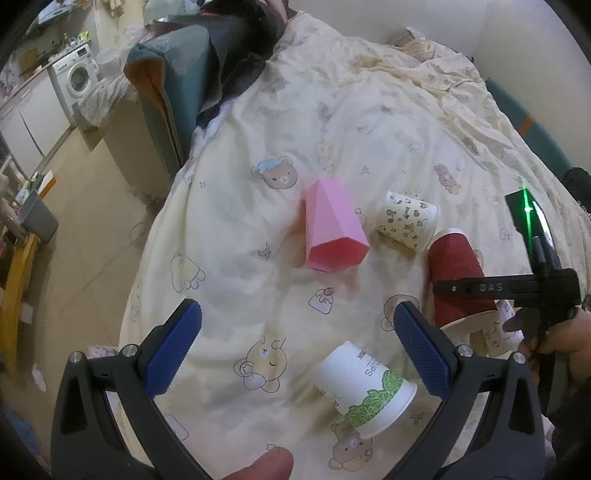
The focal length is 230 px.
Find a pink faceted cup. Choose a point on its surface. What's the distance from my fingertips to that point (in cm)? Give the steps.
Where the fingertips would meet: pixel (296, 296), depth ≈ 13.1 cm
Pink faceted cup: pixel (332, 229), depth ≈ 21.4 cm
Forward = object depth - fingertip depth = 21.4 - 13.1 = 8.3 cm
Right of the fingertips ≈ 3.4 cm
Down from the fingertips ≈ -4.2 cm
Distance = sqrt(forward^2 + right^2 + down^2) = sqrt(8.3^2 + 3.4^2 + (-4.2)^2) = 9.9 cm
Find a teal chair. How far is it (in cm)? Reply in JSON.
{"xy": [174, 81], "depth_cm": 22.8}
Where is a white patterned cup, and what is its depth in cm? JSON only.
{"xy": [408, 225], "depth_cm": 24.6}
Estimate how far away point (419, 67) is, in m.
0.703
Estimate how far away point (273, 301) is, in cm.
22.5
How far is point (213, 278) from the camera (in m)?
0.199
